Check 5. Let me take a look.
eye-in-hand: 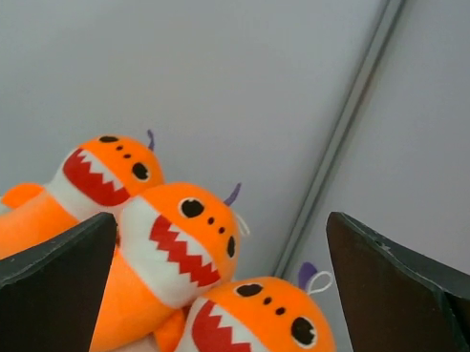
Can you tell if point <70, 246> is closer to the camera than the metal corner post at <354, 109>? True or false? true
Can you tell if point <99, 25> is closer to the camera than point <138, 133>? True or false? true
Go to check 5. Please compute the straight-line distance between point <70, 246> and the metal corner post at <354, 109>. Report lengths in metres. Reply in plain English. ~0.568 m
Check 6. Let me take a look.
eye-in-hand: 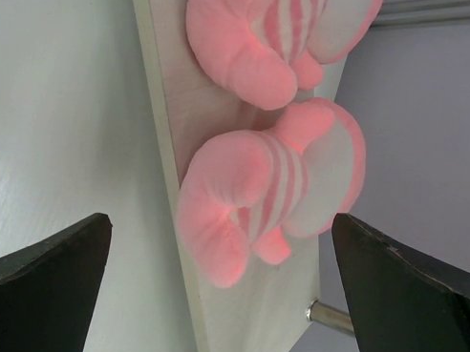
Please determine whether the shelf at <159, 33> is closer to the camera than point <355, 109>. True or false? true
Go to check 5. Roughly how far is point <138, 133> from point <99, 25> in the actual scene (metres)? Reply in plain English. 0.176 m or so.
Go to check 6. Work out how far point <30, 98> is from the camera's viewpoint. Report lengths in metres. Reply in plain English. Maybe 0.239 m.
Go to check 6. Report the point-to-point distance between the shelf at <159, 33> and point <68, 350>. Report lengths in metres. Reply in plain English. The distance is about 0.188 m.
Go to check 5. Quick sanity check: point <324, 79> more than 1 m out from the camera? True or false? false
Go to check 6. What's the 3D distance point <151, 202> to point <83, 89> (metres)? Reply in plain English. Approximately 0.113 m.
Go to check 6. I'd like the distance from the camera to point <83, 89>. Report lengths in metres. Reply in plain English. 0.266 m from the camera.
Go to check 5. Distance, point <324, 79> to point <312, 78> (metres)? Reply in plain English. I'd say 0.019 m.
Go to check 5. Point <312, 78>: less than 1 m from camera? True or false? true
